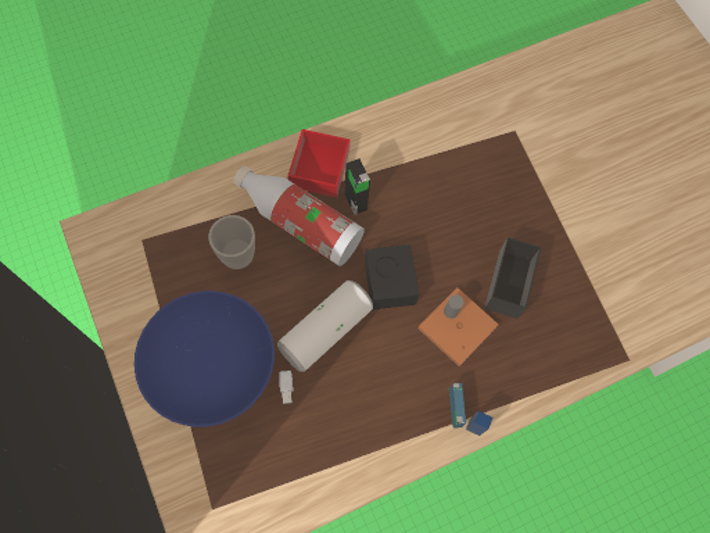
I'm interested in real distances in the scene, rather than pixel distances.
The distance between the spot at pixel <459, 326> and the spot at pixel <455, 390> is 4.0 in.
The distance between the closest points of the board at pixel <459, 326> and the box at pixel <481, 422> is 2.8 in.
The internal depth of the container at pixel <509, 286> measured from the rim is 1.8 in.
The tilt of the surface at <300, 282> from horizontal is 0 degrees.
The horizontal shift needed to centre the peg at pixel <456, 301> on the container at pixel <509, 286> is 3.9 in.
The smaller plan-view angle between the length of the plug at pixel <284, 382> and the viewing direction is 11 degrees.
